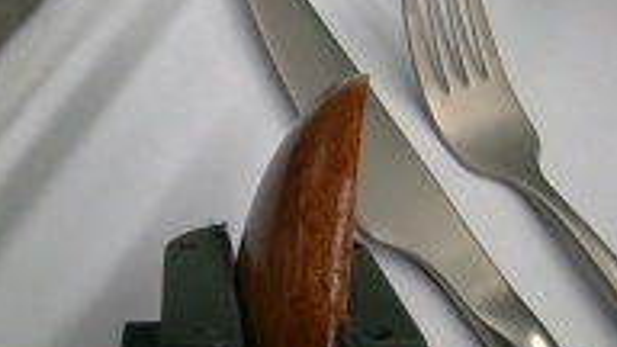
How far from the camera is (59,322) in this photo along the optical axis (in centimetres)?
13.0

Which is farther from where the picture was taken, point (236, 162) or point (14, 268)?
point (236, 162)

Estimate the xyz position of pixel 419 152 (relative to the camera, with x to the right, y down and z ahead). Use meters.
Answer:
(0.025, -0.005, 0.170)

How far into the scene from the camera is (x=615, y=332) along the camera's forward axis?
0.509 ft

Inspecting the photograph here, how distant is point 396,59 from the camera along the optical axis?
183 millimetres

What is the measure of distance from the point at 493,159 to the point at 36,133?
0.343ft

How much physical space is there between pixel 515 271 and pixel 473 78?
0.049 metres

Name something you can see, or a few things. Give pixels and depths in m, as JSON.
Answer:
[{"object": "brown wooden spoon", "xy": [303, 255], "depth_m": 0.079}]

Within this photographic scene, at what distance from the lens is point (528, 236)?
0.537 ft

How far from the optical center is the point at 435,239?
15.4cm

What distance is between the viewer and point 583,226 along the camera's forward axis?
0.535ft

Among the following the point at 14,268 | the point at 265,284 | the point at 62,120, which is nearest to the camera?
the point at 265,284

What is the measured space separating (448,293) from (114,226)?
0.235ft

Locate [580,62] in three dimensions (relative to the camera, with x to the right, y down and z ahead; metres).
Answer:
(0.069, -0.028, 0.195)

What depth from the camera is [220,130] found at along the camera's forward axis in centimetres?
16.1

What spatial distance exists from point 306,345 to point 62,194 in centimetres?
8.8

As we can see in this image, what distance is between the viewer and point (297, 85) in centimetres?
16.5

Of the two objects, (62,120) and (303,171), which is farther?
(62,120)
